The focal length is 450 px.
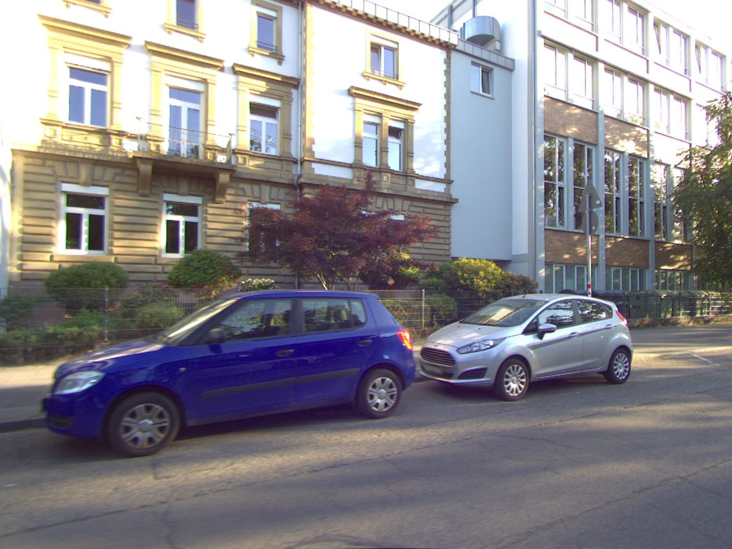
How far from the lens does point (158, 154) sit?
46.9ft

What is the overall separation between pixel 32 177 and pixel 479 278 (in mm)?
13474

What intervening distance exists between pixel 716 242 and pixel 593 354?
74.8ft

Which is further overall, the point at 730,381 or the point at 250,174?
the point at 250,174

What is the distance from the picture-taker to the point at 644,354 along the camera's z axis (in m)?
10.3

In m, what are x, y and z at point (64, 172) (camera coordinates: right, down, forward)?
(-9.01, -2.94, 14.20)

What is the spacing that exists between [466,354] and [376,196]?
511 inches

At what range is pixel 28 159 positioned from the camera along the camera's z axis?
13.8 m

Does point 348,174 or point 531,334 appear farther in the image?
point 348,174

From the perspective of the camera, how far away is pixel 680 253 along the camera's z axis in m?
26.4

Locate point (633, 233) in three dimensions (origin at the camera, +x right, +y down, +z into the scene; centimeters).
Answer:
(1487, -221, 2409)

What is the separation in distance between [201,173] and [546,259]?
15.4 metres

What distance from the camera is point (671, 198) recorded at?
2143cm

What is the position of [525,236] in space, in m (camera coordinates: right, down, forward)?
(7.60, -1.74, 20.95)

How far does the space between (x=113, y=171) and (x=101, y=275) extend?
4.22m

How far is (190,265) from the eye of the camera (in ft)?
42.5

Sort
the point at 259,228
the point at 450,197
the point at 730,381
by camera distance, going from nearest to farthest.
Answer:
1. the point at 730,381
2. the point at 259,228
3. the point at 450,197

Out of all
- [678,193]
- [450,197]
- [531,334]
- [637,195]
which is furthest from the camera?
[637,195]

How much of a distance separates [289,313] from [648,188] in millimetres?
26675

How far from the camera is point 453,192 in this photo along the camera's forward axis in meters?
20.3

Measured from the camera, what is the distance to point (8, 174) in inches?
536

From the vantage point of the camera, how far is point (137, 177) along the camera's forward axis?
14.6 m

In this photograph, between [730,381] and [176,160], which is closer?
[730,381]
